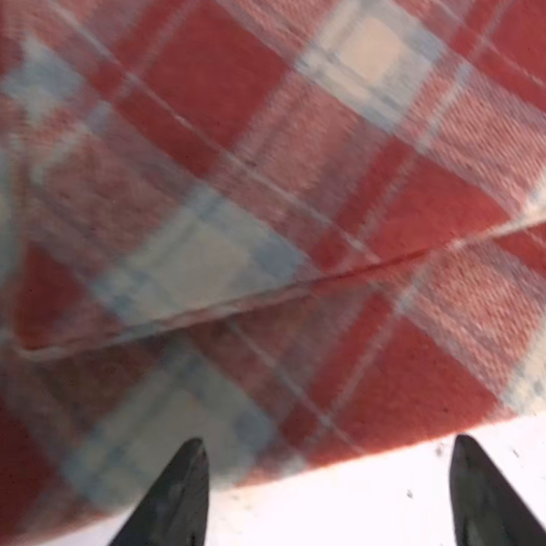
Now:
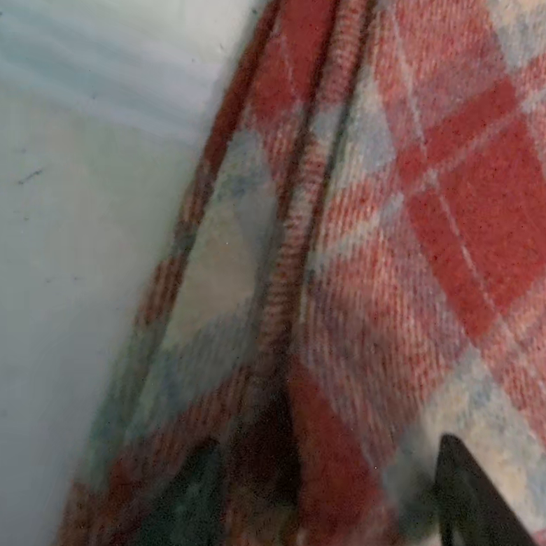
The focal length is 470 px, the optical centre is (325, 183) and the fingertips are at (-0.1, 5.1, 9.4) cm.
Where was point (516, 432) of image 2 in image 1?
[243, 224]
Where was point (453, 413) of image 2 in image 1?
[178, 230]
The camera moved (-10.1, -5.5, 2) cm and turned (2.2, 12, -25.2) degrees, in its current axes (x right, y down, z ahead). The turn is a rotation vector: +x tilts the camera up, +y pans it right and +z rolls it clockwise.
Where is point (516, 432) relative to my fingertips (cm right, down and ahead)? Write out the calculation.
In image 1: (243, 224)
Lens distortion: small
Corrected for the turn = (243, 224) rotated by (-2.2, -12, 25.2) degrees = (124, 181)
Disparity in x = 124 - 516 = -392 px
Pixels from centre = 124 - 325 = -201 px
Depth = (focal length · move right - pixels from centre · move ahead) / disparity = (470 · (-10.1) - (-201) · 2) / (-392) = (-4747 - (-402)) / (-392) = -4345 / (-392) = 11.1 cm
Right of the camera ≈ 4.5 cm
Down from the camera ≈ 5.5 cm
Offset = (right, down, depth) - fingertips = (4.5, 5.5, 11.1) - (-0.1, 5.1, 9.4) = (4.6, 0.4, 1.7) cm
If I closed now, would that point be between the fingertips? maybe
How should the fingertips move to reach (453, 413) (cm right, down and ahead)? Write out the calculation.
In image 1: (178, 230)
Lens distortion: small
Corrected for the turn = (178, 230) rotated by (-2.2, -12, 25.2) degrees = (52, 157)
Disparity in x = 52 - 453 = -401 px
Pixels from centre = 52 - 325 = -273 px
Depth = (focal length · move right - pixels from centre · move ahead) / disparity = (470 · (-10.1) - (-273) · 2) / (-401) = (-4747 - (-546)) / (-401) = -4201 / (-401) = 10.5 cm
Right of the camera ≈ 2.9 cm
Down from the camera ≈ 4.8 cm
Offset = (right, down, depth) - fingertips = (2.9, 4.8, 10.5) - (-0.1, 5.1, 9.4) = (3.0, -0.3, 1.1) cm
If I closed now, would that point be between the fingertips? maybe
